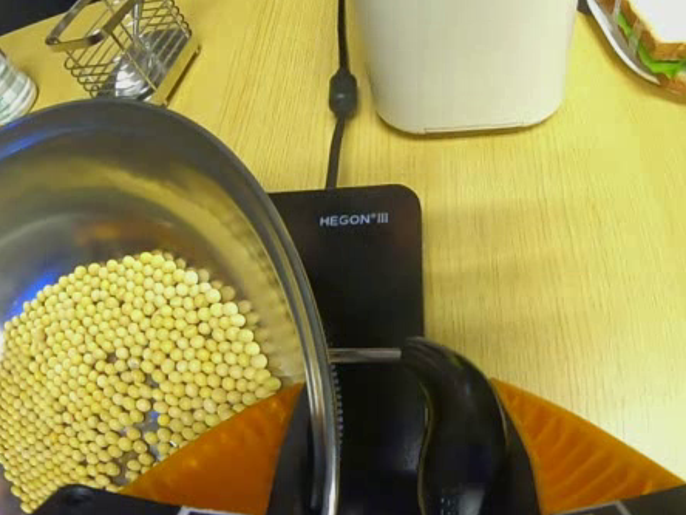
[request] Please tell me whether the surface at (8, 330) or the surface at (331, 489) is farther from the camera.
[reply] the surface at (8, 330)
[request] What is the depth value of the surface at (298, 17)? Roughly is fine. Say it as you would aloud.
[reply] thirty-nine centimetres
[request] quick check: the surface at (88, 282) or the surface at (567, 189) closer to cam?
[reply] the surface at (88, 282)
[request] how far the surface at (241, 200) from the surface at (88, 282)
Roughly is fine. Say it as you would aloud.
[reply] thirteen centimetres
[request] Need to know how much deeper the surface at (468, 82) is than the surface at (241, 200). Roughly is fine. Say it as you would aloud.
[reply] ten centimetres
